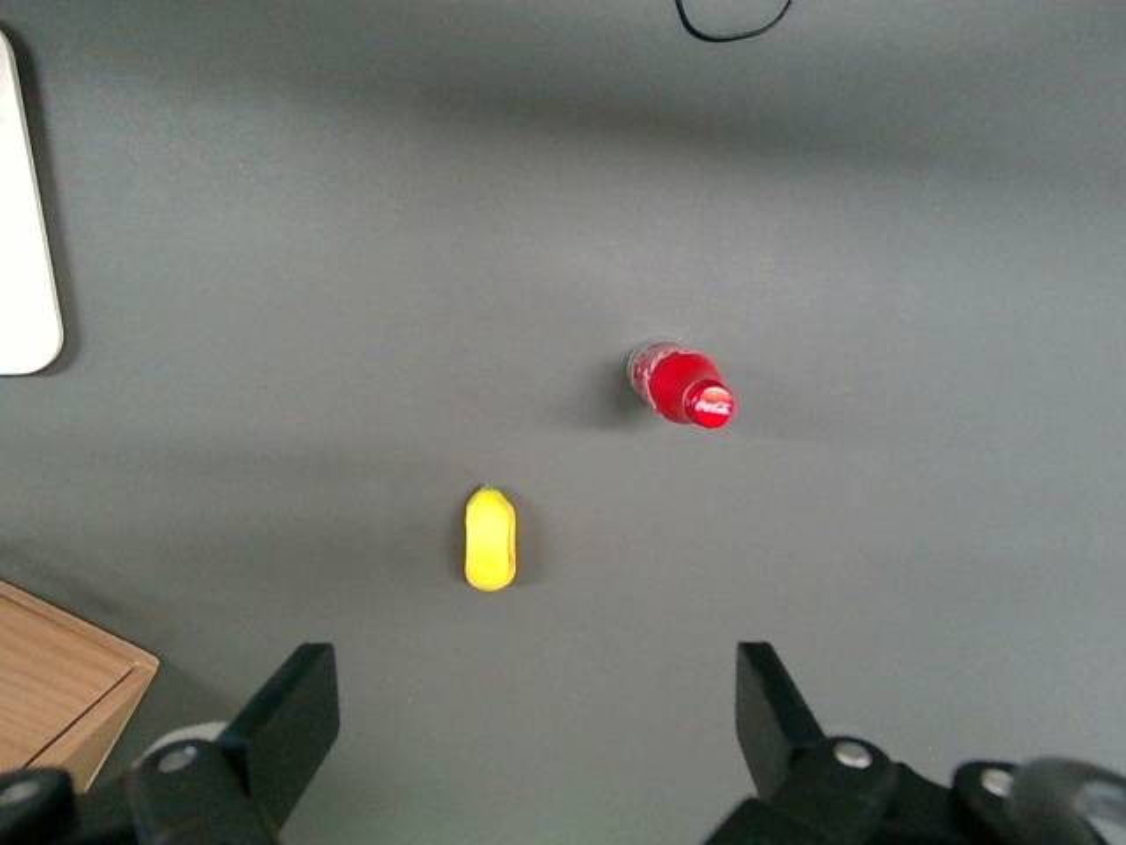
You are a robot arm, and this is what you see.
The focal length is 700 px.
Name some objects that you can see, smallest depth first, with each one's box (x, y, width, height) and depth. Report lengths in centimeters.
- red soda bottle: [628, 340, 107, 90]; 47.0 cm
- yellow oval object: [464, 488, 53, 104]; 57.9 cm

